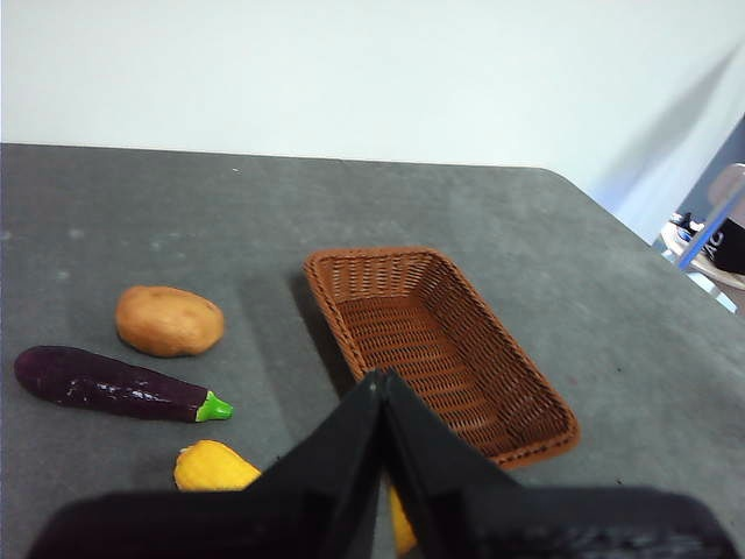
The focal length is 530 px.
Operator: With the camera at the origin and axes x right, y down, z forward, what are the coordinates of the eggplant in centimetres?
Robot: (-23.7, 7.5, 41.0)
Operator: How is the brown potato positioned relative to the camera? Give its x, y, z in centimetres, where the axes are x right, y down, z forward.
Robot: (-18.8, 3.5, 46.0)
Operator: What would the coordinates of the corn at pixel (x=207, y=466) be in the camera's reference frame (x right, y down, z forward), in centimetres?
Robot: (-12.4, 13.3, 38.0)
